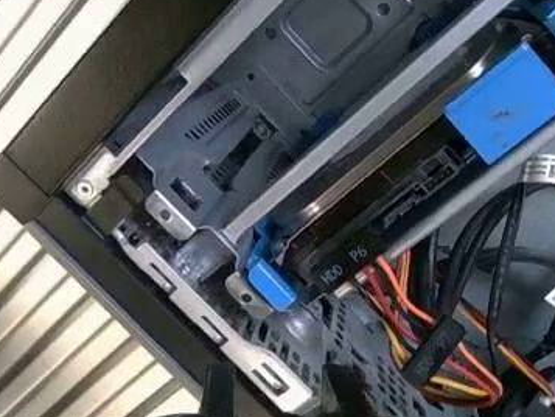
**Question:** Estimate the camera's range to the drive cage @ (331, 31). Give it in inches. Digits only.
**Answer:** 12.5

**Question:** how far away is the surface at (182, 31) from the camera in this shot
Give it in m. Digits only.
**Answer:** 0.154

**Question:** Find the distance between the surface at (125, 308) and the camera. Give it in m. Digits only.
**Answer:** 0.185

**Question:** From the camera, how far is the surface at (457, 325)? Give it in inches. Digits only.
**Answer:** 7.7

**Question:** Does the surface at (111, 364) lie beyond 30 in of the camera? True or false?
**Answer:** False

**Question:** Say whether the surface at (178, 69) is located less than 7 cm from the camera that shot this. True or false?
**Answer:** False

